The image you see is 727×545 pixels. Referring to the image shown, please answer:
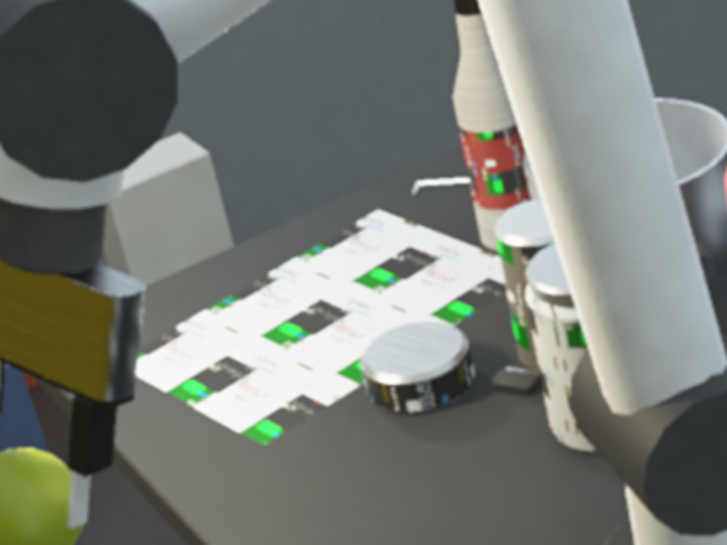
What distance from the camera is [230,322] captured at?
176.4cm

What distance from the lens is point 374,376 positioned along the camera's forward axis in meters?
1.584

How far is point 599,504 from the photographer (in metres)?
1.444

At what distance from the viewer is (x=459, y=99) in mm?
1722

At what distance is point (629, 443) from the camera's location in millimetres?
1229

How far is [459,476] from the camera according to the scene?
150.5 cm

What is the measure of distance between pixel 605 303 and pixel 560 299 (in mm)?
244

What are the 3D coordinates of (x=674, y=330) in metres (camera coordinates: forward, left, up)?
(1.197, -0.179, -0.034)

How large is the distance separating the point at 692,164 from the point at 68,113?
2.841 feet

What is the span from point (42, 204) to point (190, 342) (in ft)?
2.332

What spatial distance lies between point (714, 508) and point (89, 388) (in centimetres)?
39.6

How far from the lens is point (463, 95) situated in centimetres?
171.7

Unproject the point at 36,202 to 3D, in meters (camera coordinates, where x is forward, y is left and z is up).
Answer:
(1.044, 0.166, 0.036)

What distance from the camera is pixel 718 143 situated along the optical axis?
1722 millimetres
